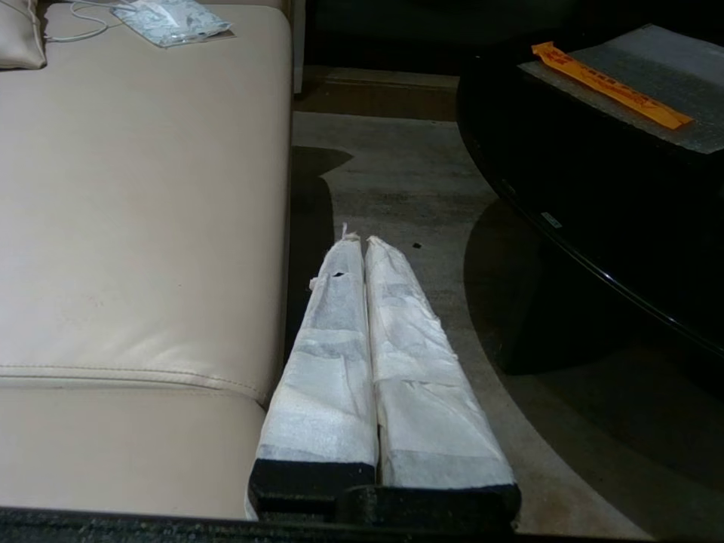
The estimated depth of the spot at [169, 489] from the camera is 29 cm.
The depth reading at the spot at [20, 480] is 28 cm.
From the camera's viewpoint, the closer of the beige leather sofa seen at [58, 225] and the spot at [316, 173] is the beige leather sofa seen at [58, 225].
